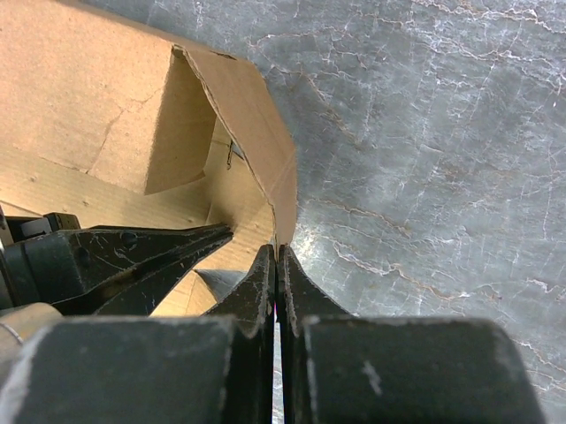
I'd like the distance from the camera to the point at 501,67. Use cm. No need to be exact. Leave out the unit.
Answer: 18
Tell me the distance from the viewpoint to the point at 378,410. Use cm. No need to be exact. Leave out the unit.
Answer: 3
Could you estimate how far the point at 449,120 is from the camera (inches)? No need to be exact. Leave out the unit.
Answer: 7
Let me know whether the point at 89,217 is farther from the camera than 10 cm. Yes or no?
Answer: Yes.
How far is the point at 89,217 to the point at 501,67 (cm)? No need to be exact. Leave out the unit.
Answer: 26
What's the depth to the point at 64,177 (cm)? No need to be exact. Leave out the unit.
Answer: 23
